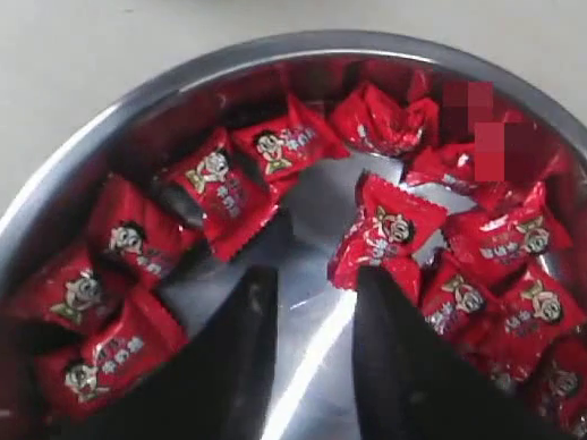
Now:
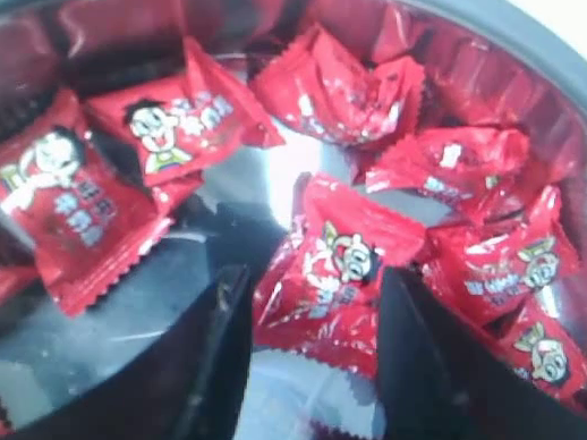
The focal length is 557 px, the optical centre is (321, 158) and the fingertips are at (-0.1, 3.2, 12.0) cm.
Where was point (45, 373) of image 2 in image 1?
[205, 300]
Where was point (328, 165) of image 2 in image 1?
[381, 169]
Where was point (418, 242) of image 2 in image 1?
[442, 219]
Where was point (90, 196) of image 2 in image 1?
[234, 187]
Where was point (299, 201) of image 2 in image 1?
[360, 192]
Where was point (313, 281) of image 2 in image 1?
[370, 242]
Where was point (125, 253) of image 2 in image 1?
[252, 225]
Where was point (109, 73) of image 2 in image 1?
[244, 116]
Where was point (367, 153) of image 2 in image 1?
[407, 162]
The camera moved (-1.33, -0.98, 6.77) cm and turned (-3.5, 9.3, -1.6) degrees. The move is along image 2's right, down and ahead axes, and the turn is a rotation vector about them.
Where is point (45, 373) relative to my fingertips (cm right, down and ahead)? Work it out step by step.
Match in image 1: (205, 300)
Lens distortion: small
Without the rotation = (205, 300) rotated by (3.5, -9.3, 1.6) degrees = (105, 266)
Shift in y = 266 - 373 = -107 px
Pixels from centre = 266 - 158 = 108 px
Depth = (focal length · move down - pixels from centre · move ahead) / shift = (557 · (-0.98) - 108 · 6.77) / (-107) = (-545.86 - 731.16) / (-107) = -1277.02 / (-107) = 11.9 cm
Right of the camera = (x - centre x) · depth / focal length = (45 - 321) · 11.9 / 557 = -5.9 cm
Down from the camera = (y - centre y) · depth / focal length = (373 - 158) · 11.9 / 557 = 4.6 cm
From the fingertips = (right, down, depth) - fingertips = (-5.9, 4.6, 11.9) - (-0.1, 3.2, 12.0) = (-5.8, 1.4, -0.1) cm
Between the fingers? no
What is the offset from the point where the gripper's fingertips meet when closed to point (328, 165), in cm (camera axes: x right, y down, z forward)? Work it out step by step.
Match in image 1: (381, 169)
Lens distortion: small
Without the rotation = (381, 169) rotated by (3.5, -9.3, 1.6) degrees = (290, 135)
Shift in x = 290 - 328 = -38 px
Pixels from centre = 290 - 321 = -31 px
Depth = (focal length · move right - pixels from centre · move ahead) / shift = (557 · (-1.33) - (-31) · 6.77) / (-38) = (-740.81 - (-209.87)) / (-38) = -530.94 / (-38) = 14.0 cm
Right of the camera = (x - centre x) · depth / focal length = (328 - 321) · 14.0 / 557 = 0.2 cm
Down from the camera = (y - centre y) · depth / focal length = (165 - 158) · 14.0 / 557 = 0.2 cm
From the fingertips = (right, down, depth) - fingertips = (0.2, 0.2, 14.0) - (-0.1, 3.2, 12.0) = (0.3, -3.0, 2.0) cm
Between the fingers? no
